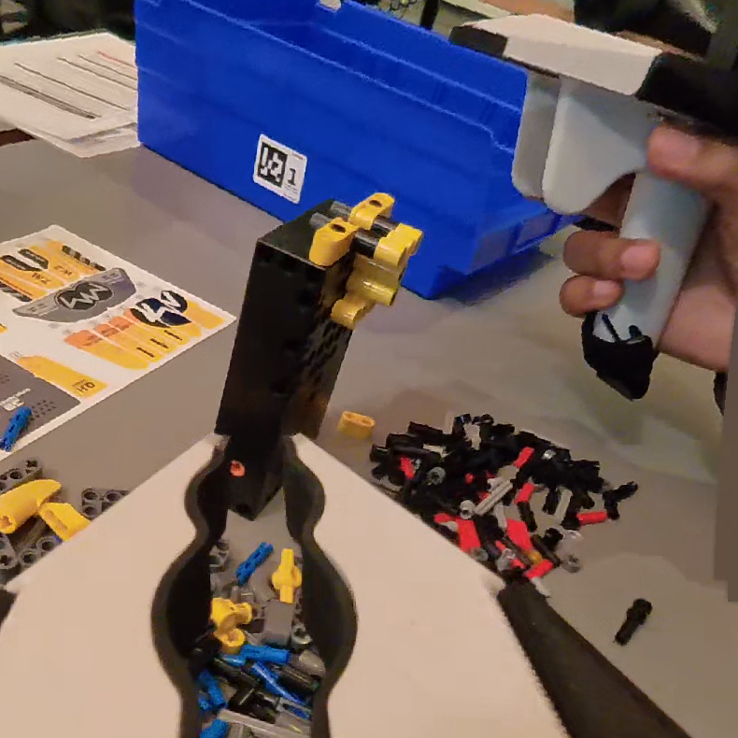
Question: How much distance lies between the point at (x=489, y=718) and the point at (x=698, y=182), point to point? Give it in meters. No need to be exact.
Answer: My estimate is 0.29 m.

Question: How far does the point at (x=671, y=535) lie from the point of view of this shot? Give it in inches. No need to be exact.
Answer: Around 14 in.

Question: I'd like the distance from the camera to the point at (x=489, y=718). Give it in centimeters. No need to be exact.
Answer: Around 7 cm.

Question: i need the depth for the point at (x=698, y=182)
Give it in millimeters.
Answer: The depth is 326 mm.

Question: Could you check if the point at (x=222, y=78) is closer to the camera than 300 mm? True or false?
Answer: false

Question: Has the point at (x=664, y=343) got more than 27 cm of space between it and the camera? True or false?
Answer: true

